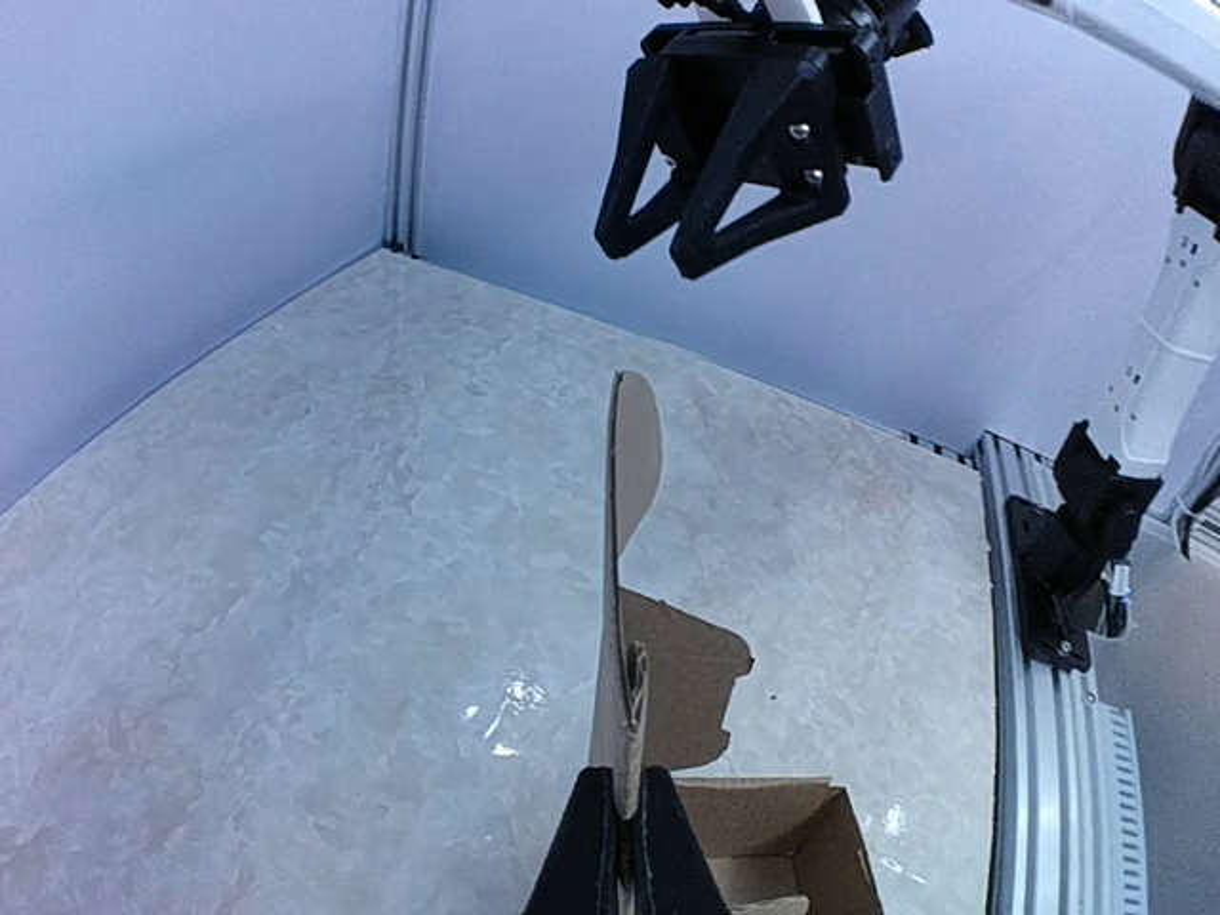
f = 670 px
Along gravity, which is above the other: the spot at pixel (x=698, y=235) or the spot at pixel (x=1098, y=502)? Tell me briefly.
The one that's higher is the spot at pixel (x=698, y=235).

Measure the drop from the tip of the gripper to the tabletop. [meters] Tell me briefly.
The fingertips are 0.241 meters off the tabletop.

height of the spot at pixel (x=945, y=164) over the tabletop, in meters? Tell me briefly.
Relative to the tabletop, the height of the spot at pixel (x=945, y=164) is 0.254 meters.

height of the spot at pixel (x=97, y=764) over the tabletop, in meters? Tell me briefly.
Relative to the tabletop, the height of the spot at pixel (x=97, y=764) is 0.000 meters.

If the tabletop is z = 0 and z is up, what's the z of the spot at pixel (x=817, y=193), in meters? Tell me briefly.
Relative to the tabletop, the height of the spot at pixel (x=817, y=193) is 0.281 meters.

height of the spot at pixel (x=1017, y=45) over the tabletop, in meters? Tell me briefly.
Measured up from the tabletop, the spot at pixel (x=1017, y=45) is at 0.394 meters.

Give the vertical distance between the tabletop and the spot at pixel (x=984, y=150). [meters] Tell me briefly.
The spot at pixel (x=984, y=150) is 0.283 meters above the tabletop.

